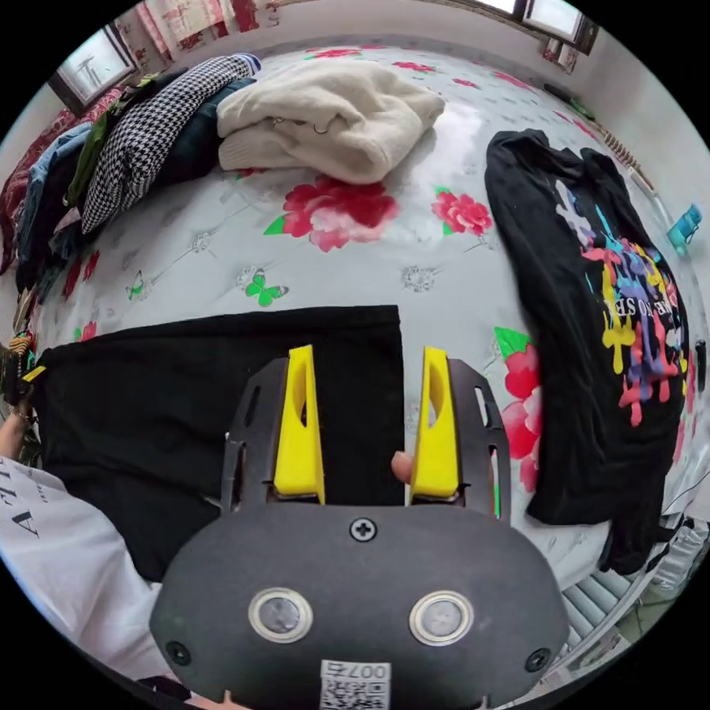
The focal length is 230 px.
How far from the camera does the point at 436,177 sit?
0.25 m

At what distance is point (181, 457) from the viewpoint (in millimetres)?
199

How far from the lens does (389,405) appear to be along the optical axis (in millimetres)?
207

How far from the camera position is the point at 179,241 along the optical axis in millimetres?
252

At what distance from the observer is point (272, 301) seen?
8.97 inches

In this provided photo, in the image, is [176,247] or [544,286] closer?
[544,286]

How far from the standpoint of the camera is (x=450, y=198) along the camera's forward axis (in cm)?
24.0

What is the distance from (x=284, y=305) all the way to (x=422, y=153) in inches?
12.11

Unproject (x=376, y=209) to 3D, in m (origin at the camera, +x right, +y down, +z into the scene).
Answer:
(0.026, -0.174, 0.240)

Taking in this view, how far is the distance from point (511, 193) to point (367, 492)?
41.5 cm

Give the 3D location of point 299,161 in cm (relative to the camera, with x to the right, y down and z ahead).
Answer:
(-7.6, -26.6, 24.0)

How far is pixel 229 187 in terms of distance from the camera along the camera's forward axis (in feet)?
0.86

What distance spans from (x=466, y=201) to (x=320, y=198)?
0.19 m

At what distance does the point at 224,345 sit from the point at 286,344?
0.07 m

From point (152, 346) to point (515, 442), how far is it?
0.43 m

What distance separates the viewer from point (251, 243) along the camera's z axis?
24.1 cm

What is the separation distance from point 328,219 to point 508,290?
0.737 ft

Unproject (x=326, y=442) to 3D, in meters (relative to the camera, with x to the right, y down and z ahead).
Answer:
(-0.027, 0.082, 0.203)

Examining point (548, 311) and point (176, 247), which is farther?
point (176, 247)

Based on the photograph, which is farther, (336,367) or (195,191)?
(195,191)

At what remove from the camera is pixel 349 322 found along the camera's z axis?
21.0 centimetres
